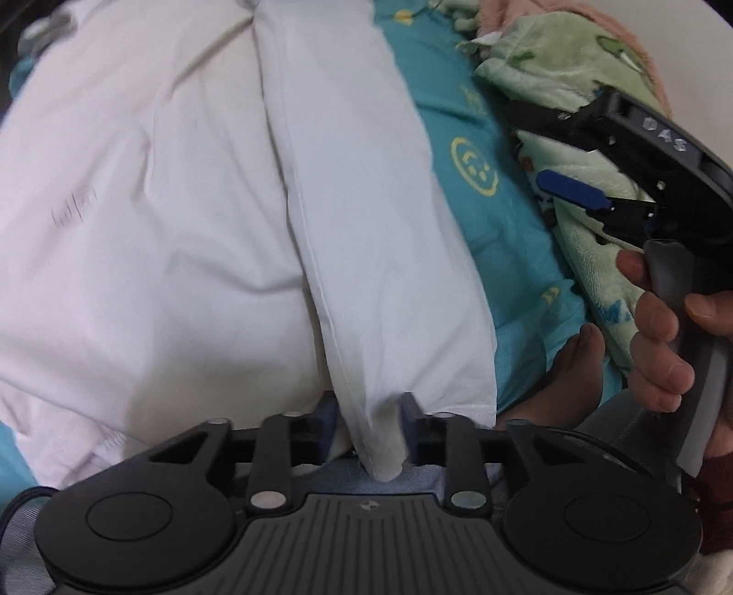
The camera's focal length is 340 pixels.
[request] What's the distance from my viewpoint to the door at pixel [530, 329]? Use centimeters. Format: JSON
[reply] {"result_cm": null}
[request] Report the depth value at point [292, 507]. Use centimeters. Format: JSON
[reply] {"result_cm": 6.1}
[request] Find the teal bed sheet and give the pixel. Format: JSON
[reply] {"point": [504, 219]}
